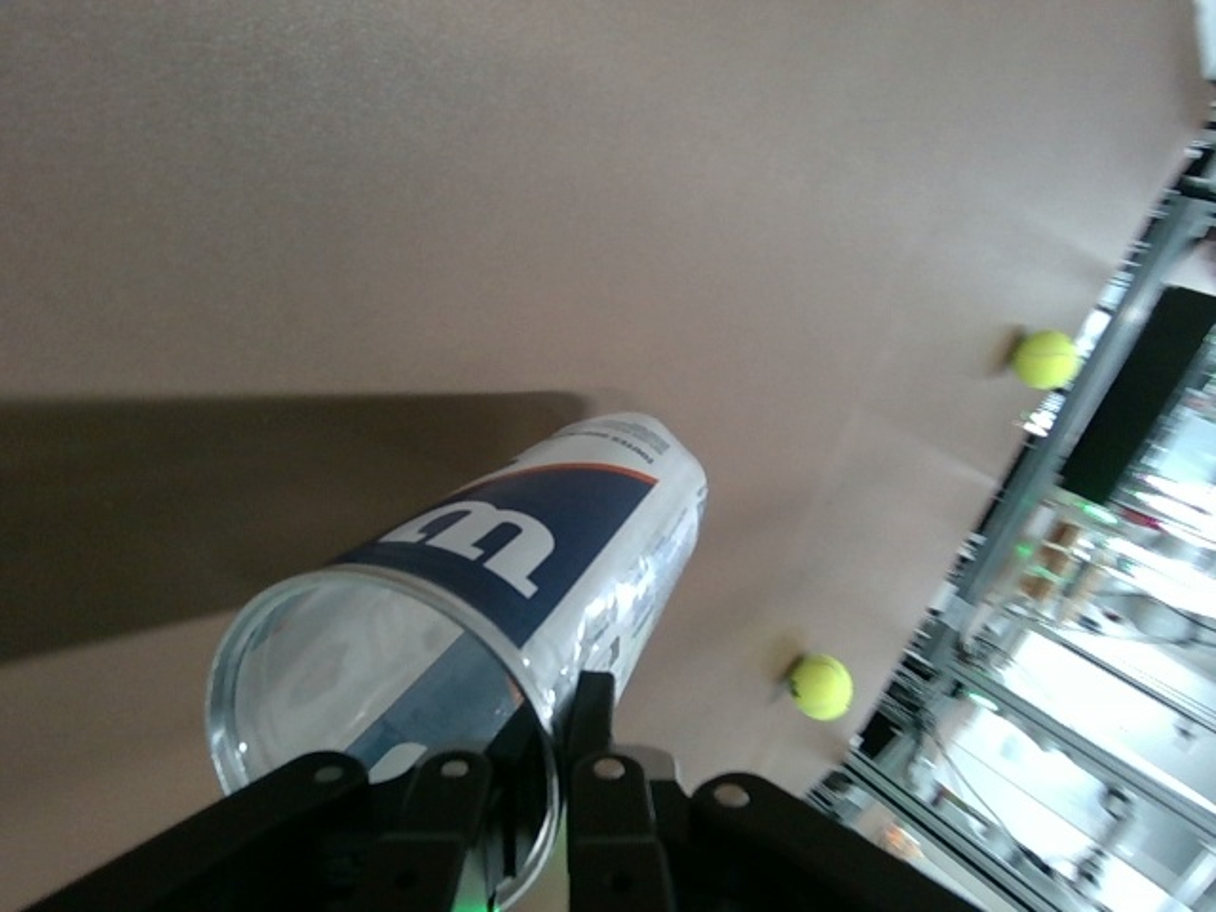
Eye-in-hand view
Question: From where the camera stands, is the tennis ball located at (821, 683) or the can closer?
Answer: can

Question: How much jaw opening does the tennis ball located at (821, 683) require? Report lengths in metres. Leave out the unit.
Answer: 0.066

